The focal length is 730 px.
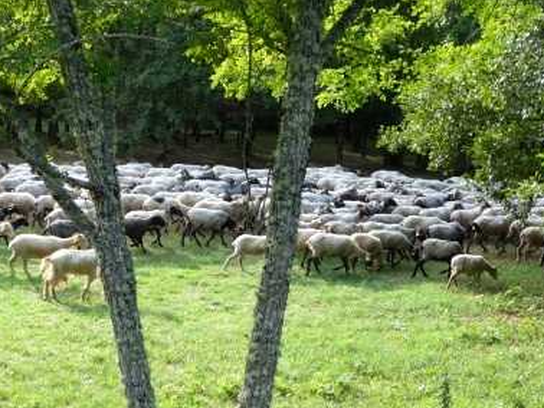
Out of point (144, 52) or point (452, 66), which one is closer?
point (452, 66)

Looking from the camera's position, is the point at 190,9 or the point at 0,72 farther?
the point at 190,9

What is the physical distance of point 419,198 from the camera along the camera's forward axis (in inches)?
963

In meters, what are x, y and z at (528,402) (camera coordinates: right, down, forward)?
(3.14, 2.45, 9.22)

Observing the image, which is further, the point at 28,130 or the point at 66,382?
the point at 66,382

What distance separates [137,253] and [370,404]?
34.0 feet

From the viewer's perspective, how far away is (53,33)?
5301mm

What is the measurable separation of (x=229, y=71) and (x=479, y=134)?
14.2 feet

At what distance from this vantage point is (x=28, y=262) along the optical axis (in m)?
16.8

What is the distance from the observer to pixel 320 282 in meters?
16.4

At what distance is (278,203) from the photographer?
5.70 meters

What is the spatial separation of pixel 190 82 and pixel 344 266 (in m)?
20.4

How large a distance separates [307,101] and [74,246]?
10288 mm

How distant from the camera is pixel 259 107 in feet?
119

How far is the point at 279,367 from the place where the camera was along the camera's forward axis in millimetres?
10101

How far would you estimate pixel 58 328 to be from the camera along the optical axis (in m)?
11.6

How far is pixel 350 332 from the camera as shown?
39.9 feet

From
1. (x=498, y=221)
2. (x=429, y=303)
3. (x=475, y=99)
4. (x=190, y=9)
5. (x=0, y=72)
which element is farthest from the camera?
(x=498, y=221)

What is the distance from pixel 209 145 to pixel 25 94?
3869cm

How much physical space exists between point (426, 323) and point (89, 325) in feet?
18.9

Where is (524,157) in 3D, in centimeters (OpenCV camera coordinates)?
(355, -66, 1068)

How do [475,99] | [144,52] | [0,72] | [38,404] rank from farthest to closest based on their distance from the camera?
[144,52] → [475,99] → [38,404] → [0,72]

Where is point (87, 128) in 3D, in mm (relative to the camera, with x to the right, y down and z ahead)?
(-1405, -572, 5486)
